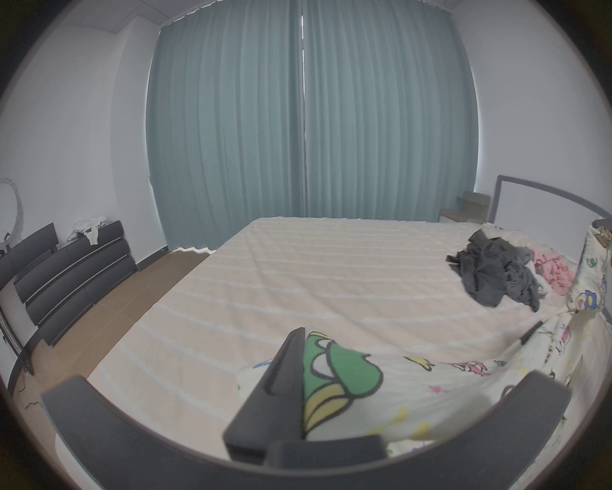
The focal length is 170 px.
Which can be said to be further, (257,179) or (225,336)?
(257,179)

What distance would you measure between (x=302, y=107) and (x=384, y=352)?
1.457 meters

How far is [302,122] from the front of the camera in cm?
106.8

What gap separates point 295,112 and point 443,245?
4.284ft

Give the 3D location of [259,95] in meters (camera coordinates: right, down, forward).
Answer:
(-0.360, -1.166, 0.991)

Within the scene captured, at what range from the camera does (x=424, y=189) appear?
1197 millimetres

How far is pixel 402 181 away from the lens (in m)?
1.192

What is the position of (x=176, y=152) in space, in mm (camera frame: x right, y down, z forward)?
(-1241, -892, 1201)

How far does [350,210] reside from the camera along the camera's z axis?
1.324 m

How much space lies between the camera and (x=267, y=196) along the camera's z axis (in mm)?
1327

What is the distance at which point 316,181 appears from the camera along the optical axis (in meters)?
1.253

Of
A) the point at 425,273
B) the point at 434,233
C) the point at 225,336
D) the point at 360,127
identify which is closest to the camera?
the point at 225,336

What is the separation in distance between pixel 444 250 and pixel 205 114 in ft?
6.366

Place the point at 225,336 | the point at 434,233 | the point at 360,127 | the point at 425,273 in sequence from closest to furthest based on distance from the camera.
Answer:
the point at 225,336 < the point at 425,273 < the point at 434,233 < the point at 360,127

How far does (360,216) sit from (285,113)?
1019mm

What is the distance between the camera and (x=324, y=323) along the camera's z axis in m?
0.319

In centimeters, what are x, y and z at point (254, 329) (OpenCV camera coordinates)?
(-10.3, 17.3, 30.7)

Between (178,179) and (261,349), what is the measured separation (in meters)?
1.772

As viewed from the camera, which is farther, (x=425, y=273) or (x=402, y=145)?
(x=402, y=145)

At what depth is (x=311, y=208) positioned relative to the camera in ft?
4.404

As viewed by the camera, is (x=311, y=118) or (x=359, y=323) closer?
(x=359, y=323)

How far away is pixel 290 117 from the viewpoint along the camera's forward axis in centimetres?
106.1

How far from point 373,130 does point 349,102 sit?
0.942 ft
